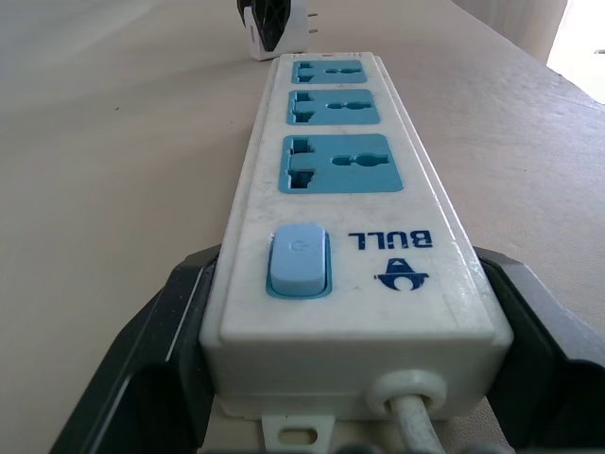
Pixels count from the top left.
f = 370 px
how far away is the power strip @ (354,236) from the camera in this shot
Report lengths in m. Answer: ~0.084 meters.
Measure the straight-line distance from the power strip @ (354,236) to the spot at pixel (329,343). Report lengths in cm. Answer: ~2.7 centimeters.
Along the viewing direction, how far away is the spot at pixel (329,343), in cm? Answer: ~6.5 centimeters.
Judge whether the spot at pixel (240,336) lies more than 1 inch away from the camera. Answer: Yes.
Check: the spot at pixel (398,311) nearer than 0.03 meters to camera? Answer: No.
